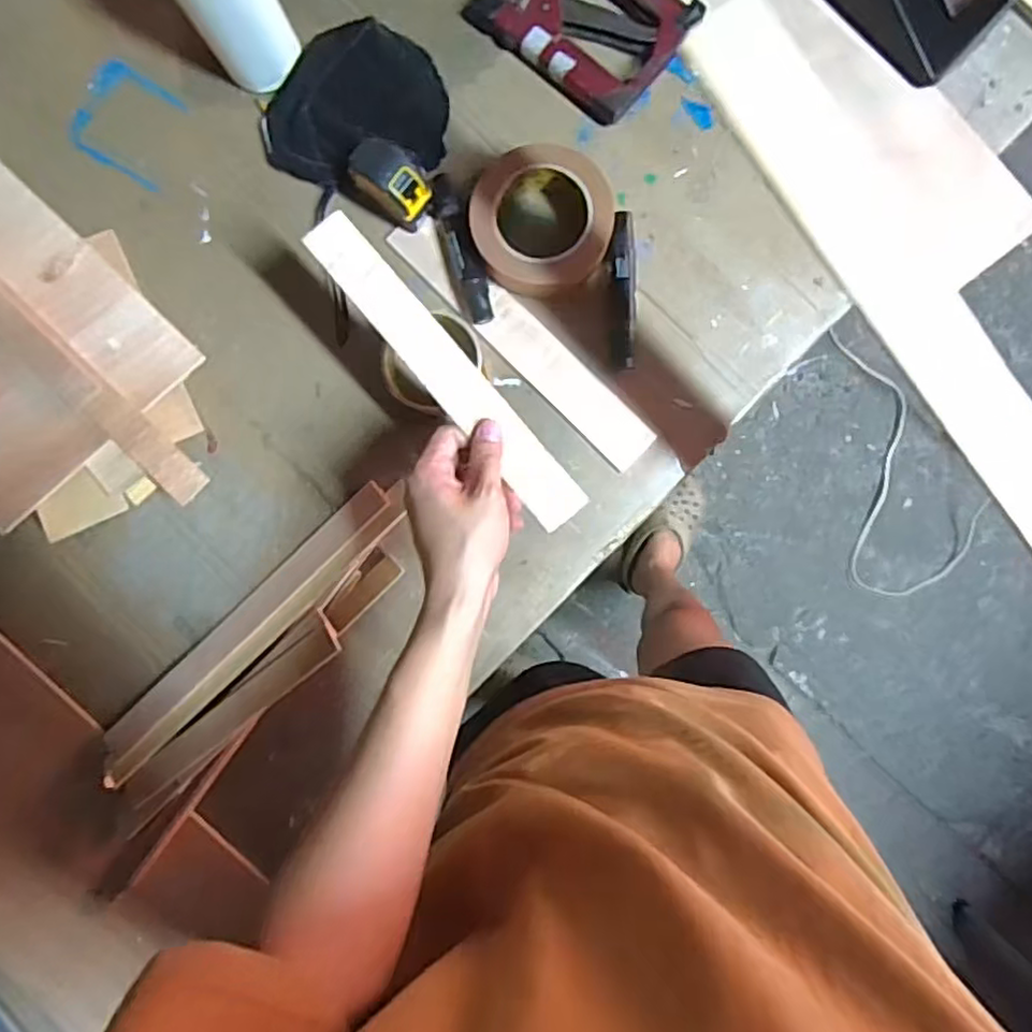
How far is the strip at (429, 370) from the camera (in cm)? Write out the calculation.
Endpoints: (320, 224), (569, 518)
Physical size ≈ 27.3 cm
Apparent size = √((569 − 320)² + (518 − 224)²) = 385 px
Focal length ≈ 710 px
Distance from the camera = focal length × physical size / apparent size = 710 × 27.3 / 385 = 50.3 cm
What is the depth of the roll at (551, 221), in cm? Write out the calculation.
Endpoints: (543, 143), (543, 298)
Physical size ≈ 12.9 cm
Apparent size = 298 − 143 = 155 px
Distance from the camera = focal length × physical size / apparent size = 710 × 12.9 / 155 = 59.1 cm
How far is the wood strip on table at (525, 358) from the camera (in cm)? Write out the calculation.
Endpoints: (399, 230), (638, 460)
Physical size ≈ 28.7 cm
Apparent size = √((638 − 399)² + (460 − 230)²) = 332 px
Distance from the camera = focal length × physical size / apparent size = 710 × 28.7 / 332 = 61.4 cm
